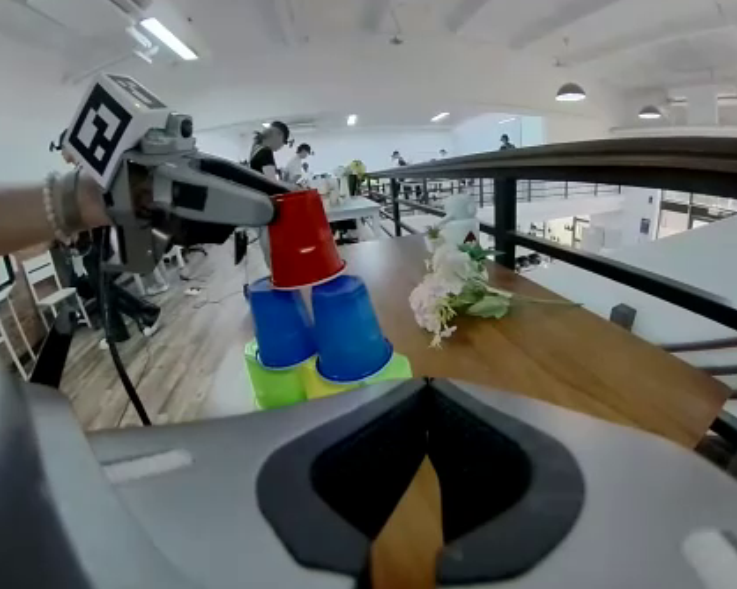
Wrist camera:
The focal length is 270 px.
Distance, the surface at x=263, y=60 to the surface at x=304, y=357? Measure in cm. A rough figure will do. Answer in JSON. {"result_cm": 478}
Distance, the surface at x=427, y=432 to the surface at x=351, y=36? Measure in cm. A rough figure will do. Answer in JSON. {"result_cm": 483}
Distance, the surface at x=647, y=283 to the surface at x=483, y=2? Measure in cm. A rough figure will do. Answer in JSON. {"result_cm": 455}
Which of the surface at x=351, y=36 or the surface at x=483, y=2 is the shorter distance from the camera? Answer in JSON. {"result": "surface at x=483, y=2"}
